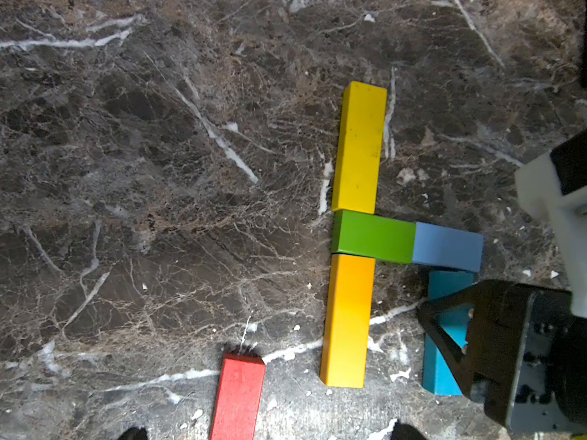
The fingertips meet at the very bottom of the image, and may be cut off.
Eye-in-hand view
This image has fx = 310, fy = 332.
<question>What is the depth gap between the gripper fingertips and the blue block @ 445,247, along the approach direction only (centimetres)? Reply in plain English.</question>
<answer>The along-axis distance from the fingertips to the blue block @ 445,247 works out to 15.7 centimetres.</answer>
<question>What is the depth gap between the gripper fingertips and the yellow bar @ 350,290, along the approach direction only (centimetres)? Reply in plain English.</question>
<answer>The along-axis distance from the fingertips to the yellow bar @ 350,290 works out to 13.3 centimetres.</answer>
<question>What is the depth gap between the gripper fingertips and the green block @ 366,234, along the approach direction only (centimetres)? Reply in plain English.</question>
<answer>The along-axis distance from the fingertips to the green block @ 366,234 works out to 15.1 centimetres.</answer>
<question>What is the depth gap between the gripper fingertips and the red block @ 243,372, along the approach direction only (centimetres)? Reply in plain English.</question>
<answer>The along-axis distance from the fingertips to the red block @ 243,372 works out to 9.7 centimetres.</answer>
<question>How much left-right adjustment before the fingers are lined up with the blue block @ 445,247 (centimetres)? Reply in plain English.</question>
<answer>Laterally, the blue block @ 445,247 lies away from the gripper tips by 14.0 centimetres to the right.</answer>
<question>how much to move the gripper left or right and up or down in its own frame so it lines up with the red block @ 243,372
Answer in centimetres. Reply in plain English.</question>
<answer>The in-plane displacement from the gripper axis to the red block @ 243,372 amounts to 1.5 centimetres to the left and 7.1 centimetres down.</answer>
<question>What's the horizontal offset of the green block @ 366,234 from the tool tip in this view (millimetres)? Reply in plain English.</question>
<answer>The side offset from the fingertips to the green block @ 366,234 works out to 75 millimetres to the right.</answer>
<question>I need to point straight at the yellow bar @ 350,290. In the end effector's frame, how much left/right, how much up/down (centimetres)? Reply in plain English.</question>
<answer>Aligning the claw with the yellow bar @ 350,290 in the tool frame takes 6.3 centimetres to the right and 3.1 centimetres down.</answer>
